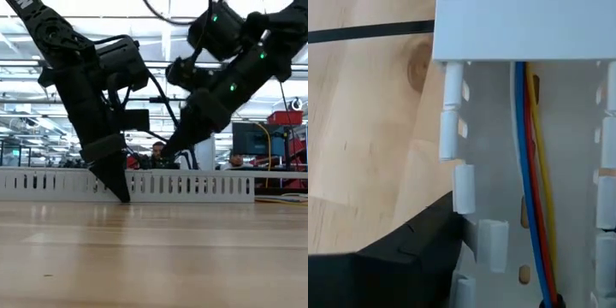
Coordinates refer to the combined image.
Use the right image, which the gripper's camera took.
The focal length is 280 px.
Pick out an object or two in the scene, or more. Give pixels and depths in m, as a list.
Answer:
- slotted duct (573,137): 0.097 m

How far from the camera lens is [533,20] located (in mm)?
77

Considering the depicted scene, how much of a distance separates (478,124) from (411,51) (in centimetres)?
5.0

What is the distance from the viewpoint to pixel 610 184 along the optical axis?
72mm

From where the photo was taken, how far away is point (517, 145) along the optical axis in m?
0.100

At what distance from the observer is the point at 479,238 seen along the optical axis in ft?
0.285

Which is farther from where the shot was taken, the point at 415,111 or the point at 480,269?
the point at 415,111

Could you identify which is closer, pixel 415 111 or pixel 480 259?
pixel 480 259

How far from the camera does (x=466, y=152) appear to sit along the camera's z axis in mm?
97

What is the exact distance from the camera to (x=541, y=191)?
9.9cm

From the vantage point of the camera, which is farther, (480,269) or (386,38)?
(386,38)

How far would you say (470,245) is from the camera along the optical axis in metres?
0.088

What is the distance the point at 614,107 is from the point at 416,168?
8.0 centimetres

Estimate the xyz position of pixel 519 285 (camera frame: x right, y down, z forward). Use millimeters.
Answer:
(21, 48, 99)

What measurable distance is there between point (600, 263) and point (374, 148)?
9.9 cm

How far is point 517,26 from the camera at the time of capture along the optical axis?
0.078 metres

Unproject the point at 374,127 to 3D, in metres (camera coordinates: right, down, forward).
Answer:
(-0.037, -0.012, 0.127)

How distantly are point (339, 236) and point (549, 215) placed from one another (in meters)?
0.090
